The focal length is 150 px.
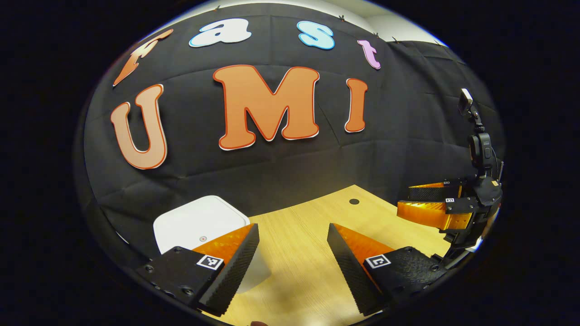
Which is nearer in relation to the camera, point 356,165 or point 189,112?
point 189,112

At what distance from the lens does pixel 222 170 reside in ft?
1.520

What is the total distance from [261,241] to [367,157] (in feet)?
2.402

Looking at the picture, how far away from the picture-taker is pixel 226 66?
306 millimetres

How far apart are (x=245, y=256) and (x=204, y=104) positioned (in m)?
0.439

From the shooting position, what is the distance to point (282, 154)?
531 millimetres

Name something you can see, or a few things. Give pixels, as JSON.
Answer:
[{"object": "bin", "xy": [195, 224]}]

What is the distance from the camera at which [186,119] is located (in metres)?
0.335

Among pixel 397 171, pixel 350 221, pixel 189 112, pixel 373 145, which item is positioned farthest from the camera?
pixel 397 171

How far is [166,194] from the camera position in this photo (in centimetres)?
41.4

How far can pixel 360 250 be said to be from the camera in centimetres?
8.3

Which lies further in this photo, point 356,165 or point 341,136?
point 356,165

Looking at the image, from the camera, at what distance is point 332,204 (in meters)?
0.687

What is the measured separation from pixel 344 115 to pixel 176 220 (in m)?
0.723

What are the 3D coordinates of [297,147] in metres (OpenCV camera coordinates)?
(0.031, -0.084, 0.541)

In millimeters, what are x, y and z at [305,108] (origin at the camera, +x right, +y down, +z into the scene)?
(56, -231, 469)

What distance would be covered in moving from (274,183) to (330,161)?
27.8 cm

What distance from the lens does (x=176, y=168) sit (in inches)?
15.24
